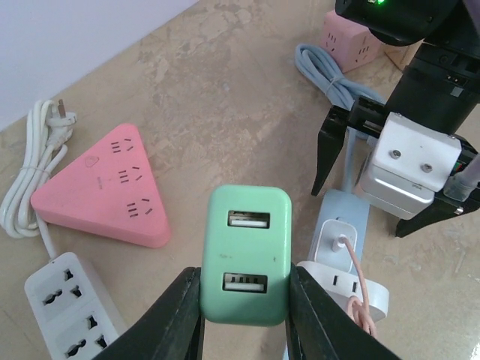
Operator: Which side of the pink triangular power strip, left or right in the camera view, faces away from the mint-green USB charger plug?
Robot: Left.
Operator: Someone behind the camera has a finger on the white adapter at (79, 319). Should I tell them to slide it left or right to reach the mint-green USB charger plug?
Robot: Right.
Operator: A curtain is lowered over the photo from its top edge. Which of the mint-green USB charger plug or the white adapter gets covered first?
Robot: The mint-green USB charger plug.
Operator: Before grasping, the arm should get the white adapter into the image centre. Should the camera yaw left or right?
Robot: Left.
